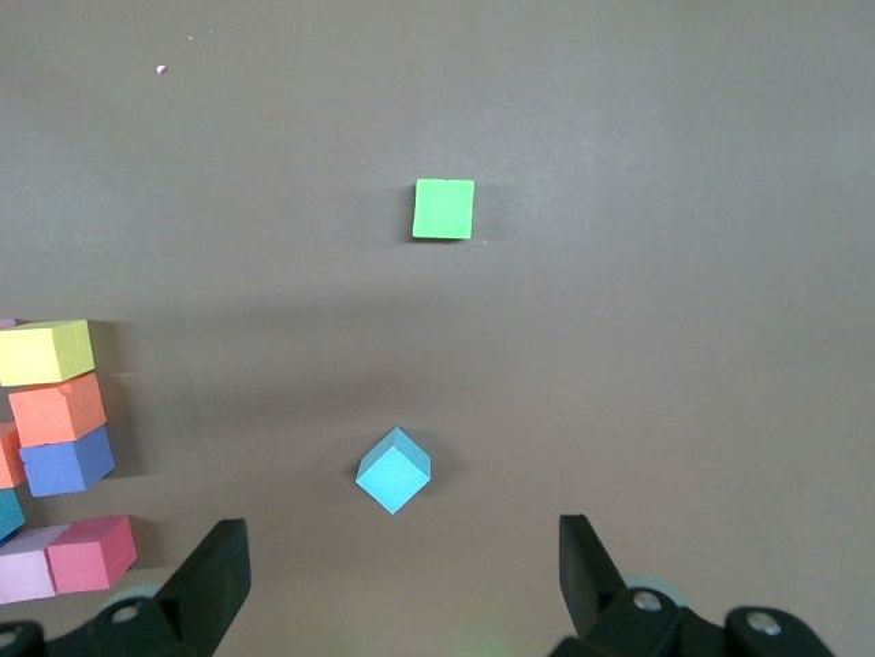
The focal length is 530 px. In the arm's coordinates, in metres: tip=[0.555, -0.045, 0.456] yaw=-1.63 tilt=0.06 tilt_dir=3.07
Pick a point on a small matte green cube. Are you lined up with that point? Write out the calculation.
Small matte green cube: pixel (445, 201)
Where the gripper would land: (427, 314)
Error right in the image ≈ 0.020 m
Error up in the image ≈ 0.123 m
Image right, in the arm's axes = (cos(yaw), sin(yaw)) = (cos(-1.63), sin(-1.63)) = (-0.059, -0.998)
Image up, in the arm's axes = (-sin(yaw), cos(yaw)) = (0.998, -0.059)
Move = error right × image right + error up × image up = 0.020 × (-0.059, -0.998) + 0.123 × (0.998, -0.059) = (0.122, -0.027) m
New position = tip + move = (0.555, -0.045) + (0.122, -0.027) = (0.677, -0.072) m
Length of the move = √(0.122² + (-0.027)²) = 0.125 m
Lined up (within 0.02 m)? 0.125 ≥ 0.02, so no
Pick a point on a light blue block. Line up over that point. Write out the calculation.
Light blue block: pixel (397, 468)
Where the gripper would land: (427, 314)
Error right in the image ≈ -0.035 m
Error up in the image ≈ -0.164 m
Image right, in the arm's axes = (cos(yaw), sin(yaw)) = (cos(-1.63), sin(-1.63)) = (-0.059, -0.998)
Image up, in the arm's axes = (-sin(yaw), cos(yaw)) = (0.998, -0.059)
Move = error right × image right + error up × image up = -0.035 × (-0.059, -0.998) + (-0.164) × (0.998, -0.059) = (-0.162, 0.045) m
New position = tip + move = (0.555, -0.045) + (-0.162, 0.045) = (0.393, 0.000) m
Length of the move = √((-0.162)² + 0.045²) = 0.168 m
Lined up to begin with (within 0.02 m)? 0.168 ≥ 0.02, so no
